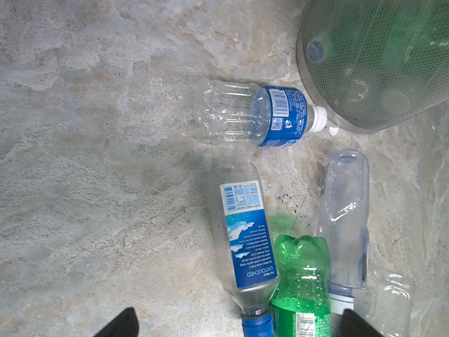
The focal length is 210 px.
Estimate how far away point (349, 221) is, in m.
0.245
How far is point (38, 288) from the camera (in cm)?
18.8
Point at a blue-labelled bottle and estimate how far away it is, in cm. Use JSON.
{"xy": [241, 113], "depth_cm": 21.5}
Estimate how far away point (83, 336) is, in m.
0.191
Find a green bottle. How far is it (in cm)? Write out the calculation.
Location: (300, 299)
Edges: (272, 308), (329, 307)
Size in the image = sqrt((329 - 272)^2 + (308 - 307)^2) = 57 px
True size ≈ 5.5 cm
Distance from the camera = focal length * true size / size in the image = 210 * 5.5 / 57 = 20.3 cm
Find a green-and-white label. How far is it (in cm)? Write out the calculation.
Location: (303, 330)
Edges: (273, 326), (331, 335)
Size in the image = sqrt((331 - 273)^2 + (335 - 326)^2) = 59 px
True size ≈ 5.4 cm
Distance from the camera = focal length * true size / size in the image = 210 * 5.4 / 59 = 19.2 cm
